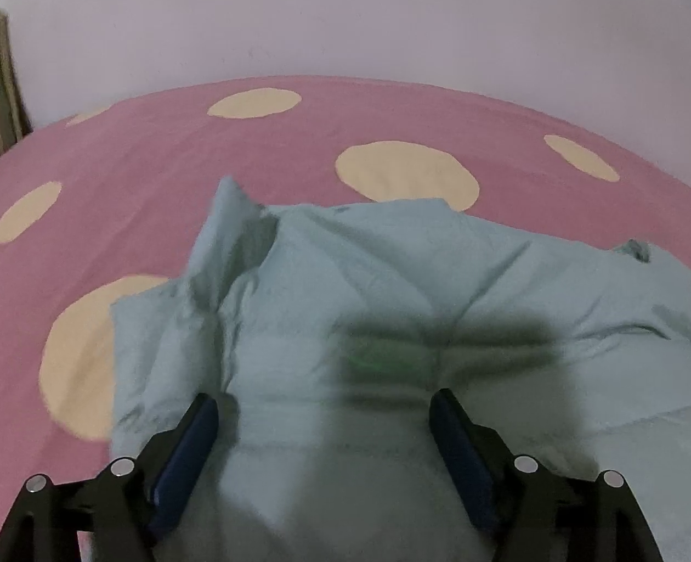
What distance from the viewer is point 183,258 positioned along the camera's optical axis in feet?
0.578

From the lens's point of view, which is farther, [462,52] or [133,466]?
[462,52]

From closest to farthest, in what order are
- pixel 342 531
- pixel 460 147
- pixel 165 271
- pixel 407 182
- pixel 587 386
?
pixel 342 531
pixel 587 386
pixel 165 271
pixel 407 182
pixel 460 147

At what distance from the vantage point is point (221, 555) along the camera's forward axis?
7.7 cm

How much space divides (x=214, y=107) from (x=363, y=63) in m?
0.226

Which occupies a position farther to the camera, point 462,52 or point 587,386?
point 462,52

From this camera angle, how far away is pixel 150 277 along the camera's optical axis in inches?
6.54

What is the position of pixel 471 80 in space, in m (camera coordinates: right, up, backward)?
(0.189, 0.299, -0.413)

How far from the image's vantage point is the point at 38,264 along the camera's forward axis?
171 millimetres

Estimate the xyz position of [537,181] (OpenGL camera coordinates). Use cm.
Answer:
(16.8, 9.0, -25.3)

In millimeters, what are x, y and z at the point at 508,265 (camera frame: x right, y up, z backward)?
(87, 10, -166)

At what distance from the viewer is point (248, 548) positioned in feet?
0.265

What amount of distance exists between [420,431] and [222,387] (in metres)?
0.078

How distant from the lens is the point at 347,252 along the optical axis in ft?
0.558

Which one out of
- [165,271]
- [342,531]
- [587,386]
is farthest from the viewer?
[165,271]

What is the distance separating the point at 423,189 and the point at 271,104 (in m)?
0.216

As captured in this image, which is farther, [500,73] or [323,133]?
[500,73]

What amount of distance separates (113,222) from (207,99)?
25.7 cm

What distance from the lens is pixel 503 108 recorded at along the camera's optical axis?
1.260ft

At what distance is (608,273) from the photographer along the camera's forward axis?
0.497ft

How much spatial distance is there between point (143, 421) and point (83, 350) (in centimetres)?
6.6

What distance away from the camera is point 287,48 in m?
0.409

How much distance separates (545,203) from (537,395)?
173 millimetres
